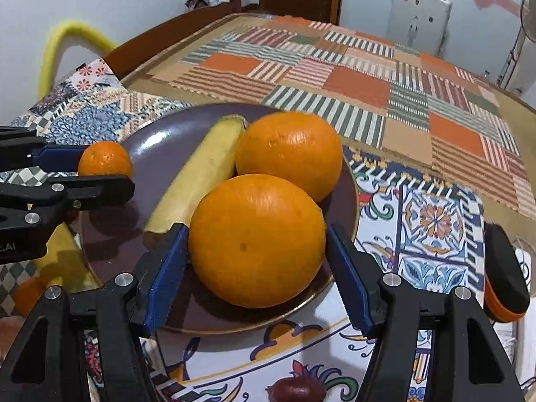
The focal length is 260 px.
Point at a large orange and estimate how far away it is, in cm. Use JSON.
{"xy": [257, 232], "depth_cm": 9.6}
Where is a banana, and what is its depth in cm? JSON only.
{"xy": [210, 164], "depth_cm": 15.6}
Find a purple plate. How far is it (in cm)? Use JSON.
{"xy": [159, 147], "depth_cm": 21.1}
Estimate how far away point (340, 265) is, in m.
0.09
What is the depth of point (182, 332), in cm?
10.3
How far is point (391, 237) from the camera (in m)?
0.16
